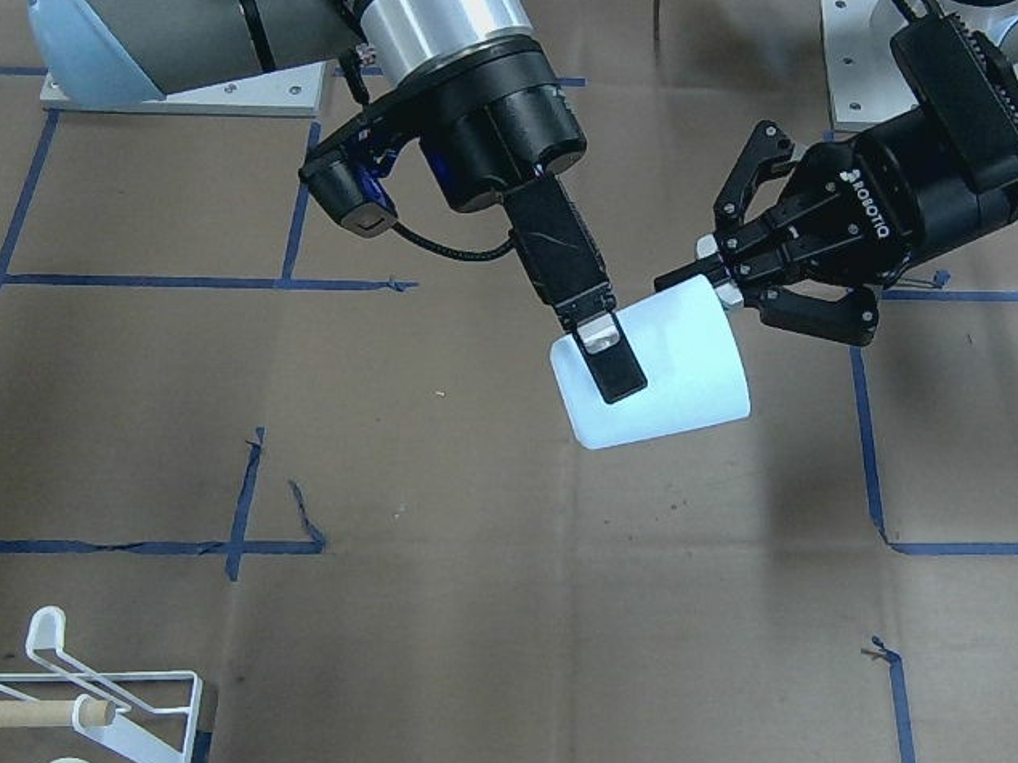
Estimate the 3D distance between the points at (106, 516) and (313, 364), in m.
0.193
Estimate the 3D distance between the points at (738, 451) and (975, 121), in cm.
45.3
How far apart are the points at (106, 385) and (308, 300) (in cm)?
17.2
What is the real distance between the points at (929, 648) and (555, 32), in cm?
69.1
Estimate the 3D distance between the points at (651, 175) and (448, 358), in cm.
26.4
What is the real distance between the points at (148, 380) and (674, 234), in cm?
45.9
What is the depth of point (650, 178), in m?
1.039
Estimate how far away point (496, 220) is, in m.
1.001
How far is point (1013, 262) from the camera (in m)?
1.010
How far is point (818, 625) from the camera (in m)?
0.835
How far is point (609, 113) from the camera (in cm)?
108.0
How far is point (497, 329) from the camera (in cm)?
94.7
